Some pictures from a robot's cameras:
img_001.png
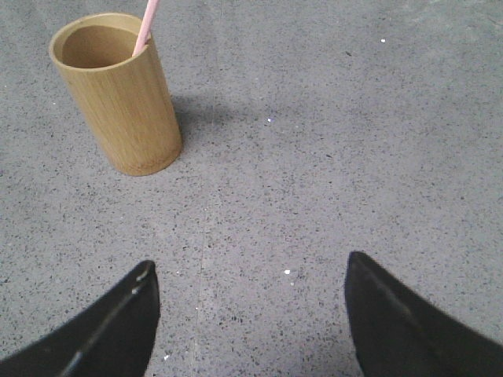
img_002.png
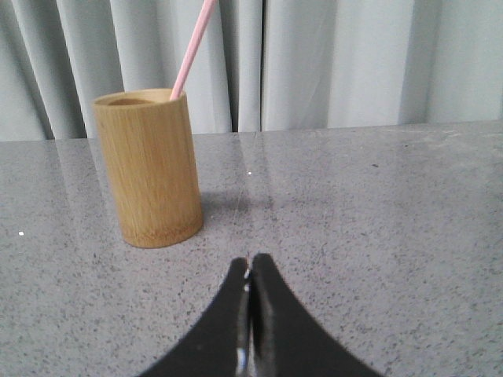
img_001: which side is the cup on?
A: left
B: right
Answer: A: left
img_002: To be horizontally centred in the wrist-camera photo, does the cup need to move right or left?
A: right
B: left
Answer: A: right
